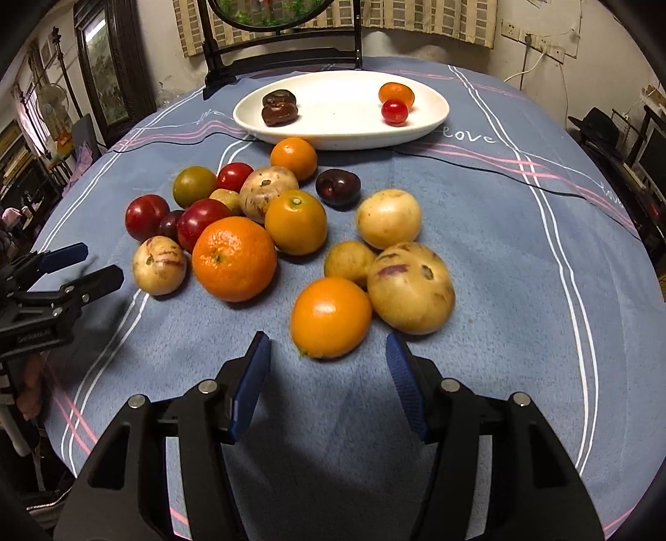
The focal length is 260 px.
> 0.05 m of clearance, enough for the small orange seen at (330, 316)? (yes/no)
Yes.
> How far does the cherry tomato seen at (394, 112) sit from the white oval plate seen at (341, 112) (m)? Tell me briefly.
Just about 0.077 m.
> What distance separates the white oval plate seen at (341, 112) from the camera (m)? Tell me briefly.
Roughly 0.274 m.
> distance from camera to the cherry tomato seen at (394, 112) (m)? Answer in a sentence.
The camera is 0.228 m from the cherry tomato seen at (394, 112).
